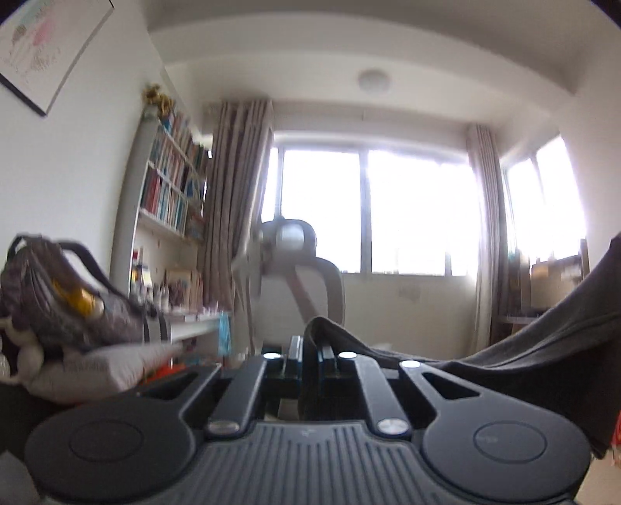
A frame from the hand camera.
[INFO] depth at pixel (x=487, y=236): 7.4 ft
[INFO] depth to pixel (x=305, y=152): 8.6 ft
[INFO] pixel (x=469, y=392)-pixel (x=500, y=305) closer to camera: Pixel (x=469, y=392)
[INFO] pixel (x=515, y=315) observed depth: 6.9 ft
[INFO] pixel (x=527, y=288) z-depth: 7.2 ft
[INFO] pixel (x=98, y=188) camera distance: 3.6 ft
